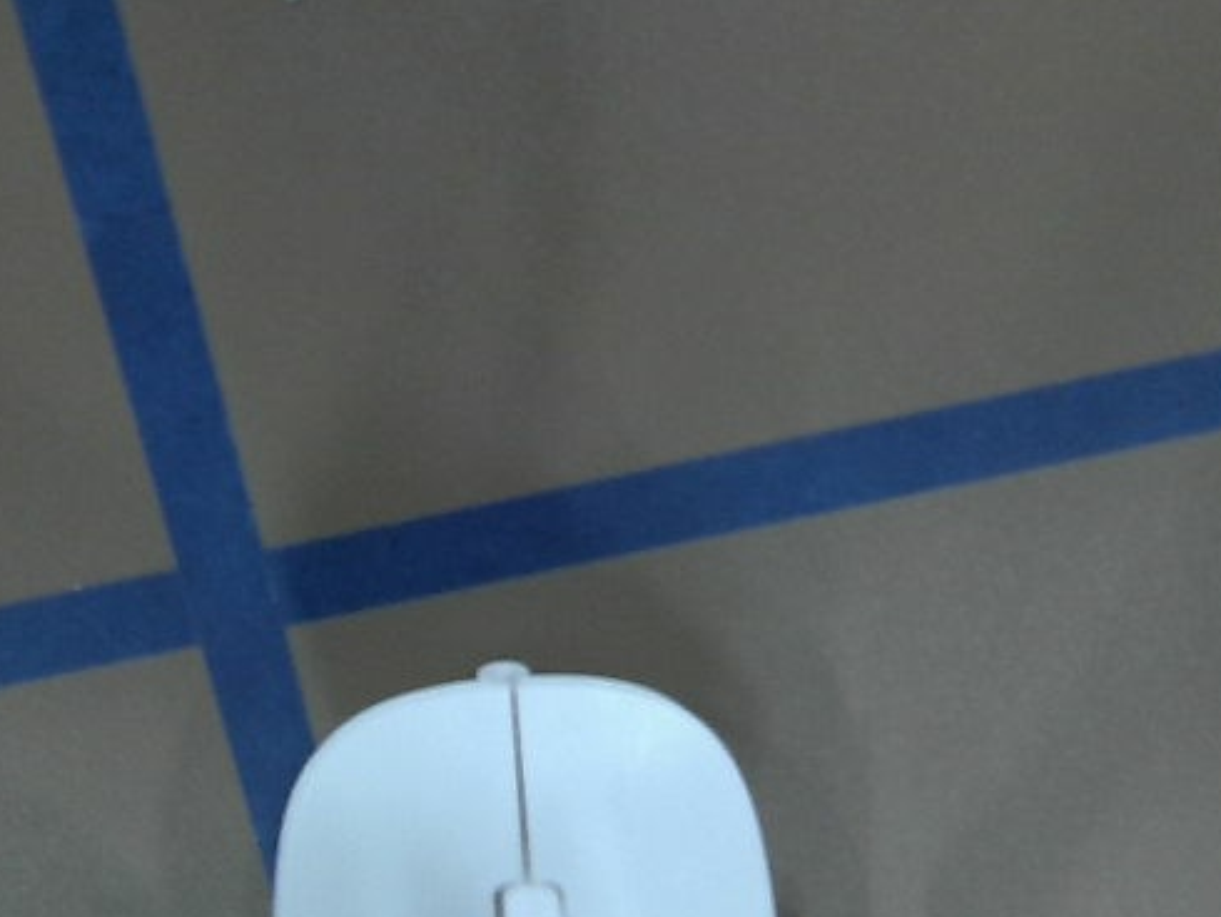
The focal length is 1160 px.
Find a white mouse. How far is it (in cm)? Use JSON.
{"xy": [527, 855], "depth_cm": 11.9}
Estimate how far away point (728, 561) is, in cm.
14.1
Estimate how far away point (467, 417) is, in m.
0.14
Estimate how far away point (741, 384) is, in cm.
13.7
